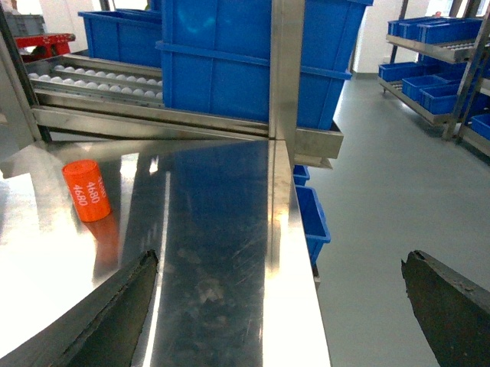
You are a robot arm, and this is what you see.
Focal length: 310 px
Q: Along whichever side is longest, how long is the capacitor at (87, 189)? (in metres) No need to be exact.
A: That's around 0.09 m.
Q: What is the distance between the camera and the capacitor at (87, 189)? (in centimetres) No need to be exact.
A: The camera is 44 cm from the capacitor at (87, 189).
